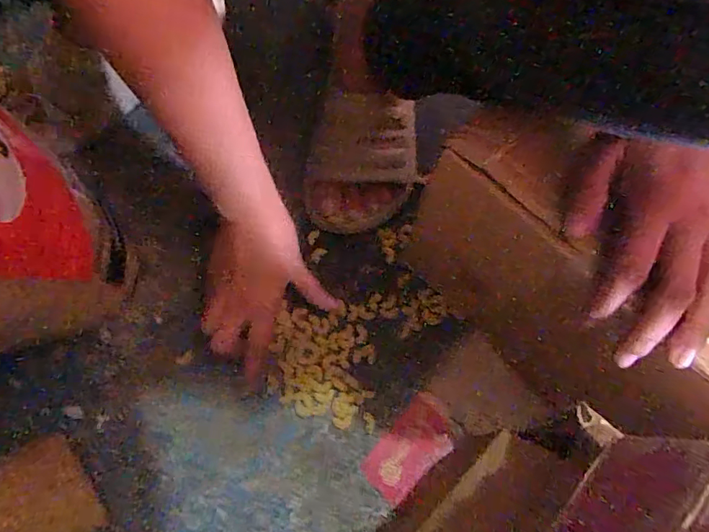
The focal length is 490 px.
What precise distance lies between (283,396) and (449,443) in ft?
0.48

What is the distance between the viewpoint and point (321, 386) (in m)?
0.43

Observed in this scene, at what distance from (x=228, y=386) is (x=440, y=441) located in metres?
0.19

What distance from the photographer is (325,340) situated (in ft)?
1.45

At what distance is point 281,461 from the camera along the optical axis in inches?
16.10

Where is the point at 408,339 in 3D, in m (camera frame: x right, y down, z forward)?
(0.049, 0.066, 0.443)

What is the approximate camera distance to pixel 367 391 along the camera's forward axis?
42.9cm

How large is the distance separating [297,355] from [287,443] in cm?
7.4

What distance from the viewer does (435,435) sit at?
1.341ft

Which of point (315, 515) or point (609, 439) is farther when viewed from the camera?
point (315, 515)

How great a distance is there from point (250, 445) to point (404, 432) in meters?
0.13

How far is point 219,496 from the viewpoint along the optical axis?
399mm

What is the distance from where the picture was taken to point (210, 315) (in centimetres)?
40.1

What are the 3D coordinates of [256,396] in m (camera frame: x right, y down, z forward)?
(-0.084, 0.113, 0.423)

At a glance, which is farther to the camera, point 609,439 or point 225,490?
point 225,490

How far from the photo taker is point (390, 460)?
40.8cm

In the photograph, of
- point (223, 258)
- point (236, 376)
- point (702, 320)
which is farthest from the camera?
point (236, 376)

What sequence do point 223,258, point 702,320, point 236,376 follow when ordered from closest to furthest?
1. point 702,320
2. point 223,258
3. point 236,376

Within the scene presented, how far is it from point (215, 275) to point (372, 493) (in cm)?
21.7

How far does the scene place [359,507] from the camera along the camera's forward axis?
0.40 meters

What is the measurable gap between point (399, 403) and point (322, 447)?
7.5cm

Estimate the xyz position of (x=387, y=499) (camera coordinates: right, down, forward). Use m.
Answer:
(0.026, 0.189, 0.396)
